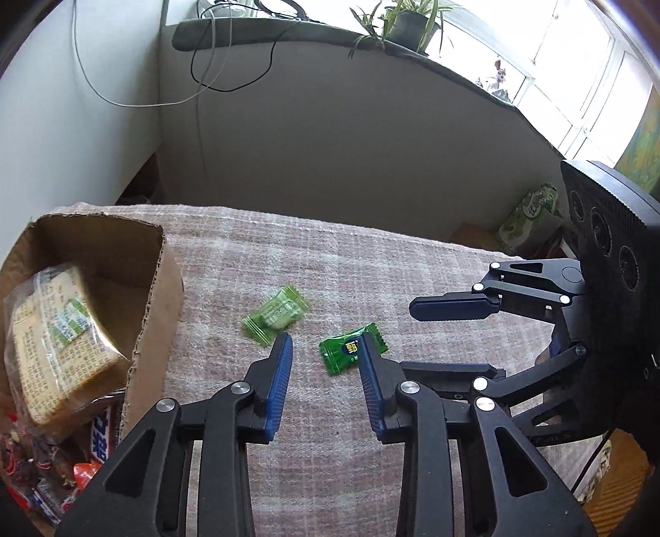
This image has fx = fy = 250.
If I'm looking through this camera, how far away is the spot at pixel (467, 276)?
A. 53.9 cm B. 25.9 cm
B
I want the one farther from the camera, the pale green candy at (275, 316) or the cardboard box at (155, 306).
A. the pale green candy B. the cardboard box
A
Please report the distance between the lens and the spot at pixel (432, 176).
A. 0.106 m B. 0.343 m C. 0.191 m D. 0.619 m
D
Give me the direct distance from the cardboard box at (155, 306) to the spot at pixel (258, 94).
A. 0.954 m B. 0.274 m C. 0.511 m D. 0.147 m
C
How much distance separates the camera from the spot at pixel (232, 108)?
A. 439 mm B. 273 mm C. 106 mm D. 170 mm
A
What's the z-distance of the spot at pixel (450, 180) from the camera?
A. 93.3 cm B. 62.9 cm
B
